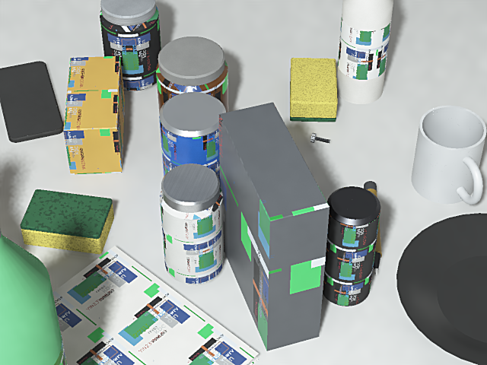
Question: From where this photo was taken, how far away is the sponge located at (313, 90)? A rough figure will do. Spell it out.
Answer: one hundred thirty-four centimetres

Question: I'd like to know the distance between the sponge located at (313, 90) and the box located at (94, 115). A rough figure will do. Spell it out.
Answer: twenty-eight centimetres

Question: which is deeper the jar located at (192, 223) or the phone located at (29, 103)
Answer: the phone

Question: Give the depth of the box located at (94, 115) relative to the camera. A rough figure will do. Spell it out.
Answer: one hundred twenty-five centimetres

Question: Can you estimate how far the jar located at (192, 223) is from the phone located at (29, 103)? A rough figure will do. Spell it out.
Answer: thirty-seven centimetres

